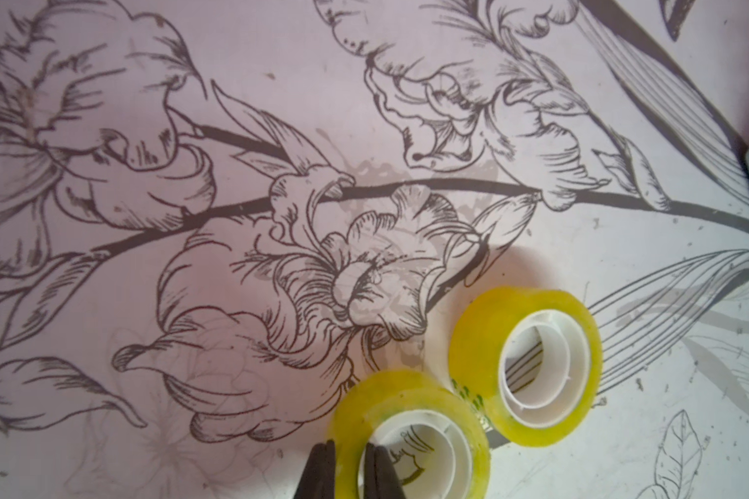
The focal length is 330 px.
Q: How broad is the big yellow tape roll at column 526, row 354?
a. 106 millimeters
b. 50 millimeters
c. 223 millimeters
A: b
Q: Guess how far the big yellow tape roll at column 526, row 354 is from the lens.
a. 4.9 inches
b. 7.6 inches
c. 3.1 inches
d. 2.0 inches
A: a
